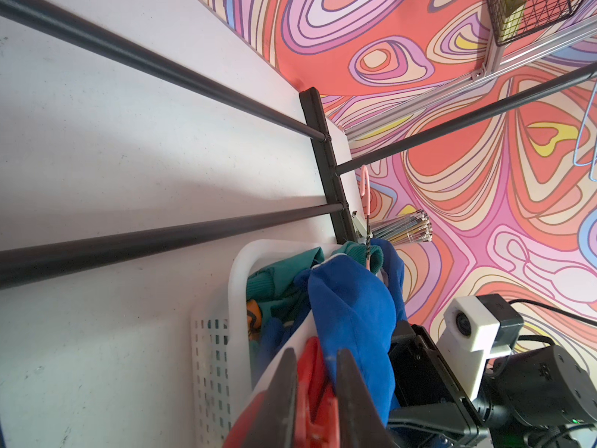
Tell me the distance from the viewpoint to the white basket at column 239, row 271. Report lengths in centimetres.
17.4 cm.
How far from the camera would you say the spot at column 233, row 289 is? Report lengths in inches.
6.6 in.
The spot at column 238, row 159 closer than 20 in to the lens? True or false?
True.
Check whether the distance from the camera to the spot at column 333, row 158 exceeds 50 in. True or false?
False.
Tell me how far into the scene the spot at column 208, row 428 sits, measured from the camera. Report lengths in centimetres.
21.5 cm.
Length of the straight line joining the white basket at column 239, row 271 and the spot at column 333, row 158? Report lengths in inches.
18.1 in.
